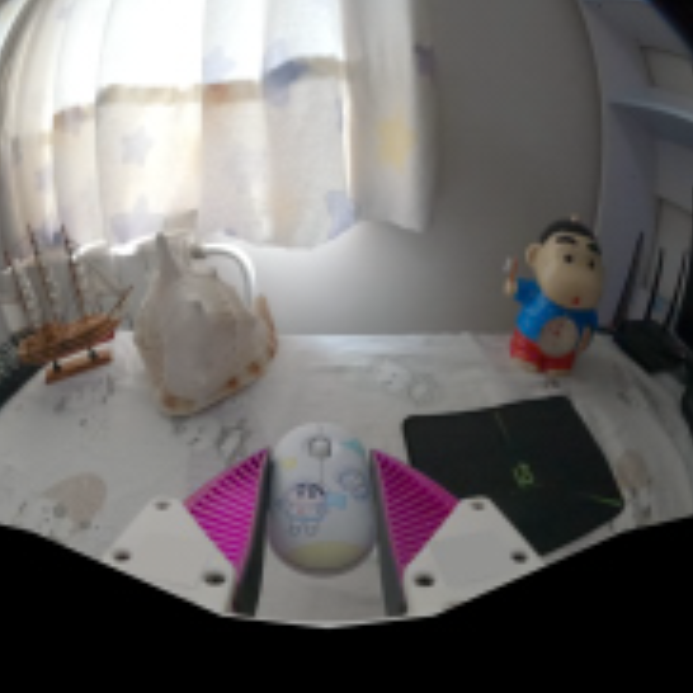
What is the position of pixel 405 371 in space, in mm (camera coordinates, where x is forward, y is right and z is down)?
(448, 80, 34)

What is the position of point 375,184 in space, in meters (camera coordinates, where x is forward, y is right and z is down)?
(0.584, 0.058, -0.308)

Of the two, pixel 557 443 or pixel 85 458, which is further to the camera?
pixel 557 443

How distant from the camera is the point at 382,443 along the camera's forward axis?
1.127 ft

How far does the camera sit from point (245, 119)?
44.5cm

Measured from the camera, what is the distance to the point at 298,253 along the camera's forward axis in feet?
2.292

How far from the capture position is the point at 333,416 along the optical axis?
375 mm

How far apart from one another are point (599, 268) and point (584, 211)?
1.383 feet

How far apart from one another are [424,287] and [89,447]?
27.63 inches

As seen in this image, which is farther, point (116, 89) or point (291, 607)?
point (116, 89)

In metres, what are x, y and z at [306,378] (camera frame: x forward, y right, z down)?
(0.429, -0.051, 0.042)

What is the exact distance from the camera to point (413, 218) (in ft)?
1.860

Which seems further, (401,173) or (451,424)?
(401,173)

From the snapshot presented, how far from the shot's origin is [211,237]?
0.600 meters

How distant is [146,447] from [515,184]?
2.636 ft

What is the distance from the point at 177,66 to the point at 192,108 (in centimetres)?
11.4

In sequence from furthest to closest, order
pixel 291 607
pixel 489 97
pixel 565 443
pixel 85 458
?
pixel 489 97
pixel 565 443
pixel 85 458
pixel 291 607

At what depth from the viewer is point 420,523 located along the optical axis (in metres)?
0.097

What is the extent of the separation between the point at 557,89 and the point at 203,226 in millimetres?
856

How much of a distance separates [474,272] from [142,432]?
2.317 feet

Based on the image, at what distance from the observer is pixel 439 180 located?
0.606m

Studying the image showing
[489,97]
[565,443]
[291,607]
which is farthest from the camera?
[489,97]

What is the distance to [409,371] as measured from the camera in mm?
448
